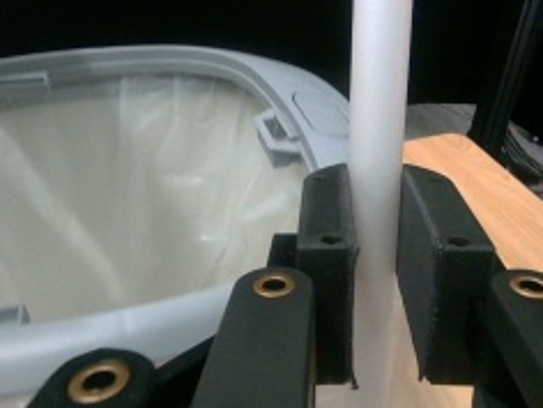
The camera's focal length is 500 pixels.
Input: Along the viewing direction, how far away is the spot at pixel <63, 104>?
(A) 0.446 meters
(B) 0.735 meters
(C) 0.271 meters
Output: C
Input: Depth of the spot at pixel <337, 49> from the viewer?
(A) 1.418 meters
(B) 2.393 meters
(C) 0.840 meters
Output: A
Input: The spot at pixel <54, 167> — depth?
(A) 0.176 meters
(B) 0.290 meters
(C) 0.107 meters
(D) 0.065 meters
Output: B
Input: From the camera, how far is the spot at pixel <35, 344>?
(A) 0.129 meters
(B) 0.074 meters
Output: A
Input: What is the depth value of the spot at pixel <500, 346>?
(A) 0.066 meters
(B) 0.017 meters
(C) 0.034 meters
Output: A
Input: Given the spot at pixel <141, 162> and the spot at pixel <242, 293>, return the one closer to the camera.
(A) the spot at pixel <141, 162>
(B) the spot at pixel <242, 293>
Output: B
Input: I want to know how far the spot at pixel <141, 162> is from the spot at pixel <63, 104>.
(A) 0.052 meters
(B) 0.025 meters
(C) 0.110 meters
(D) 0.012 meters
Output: A
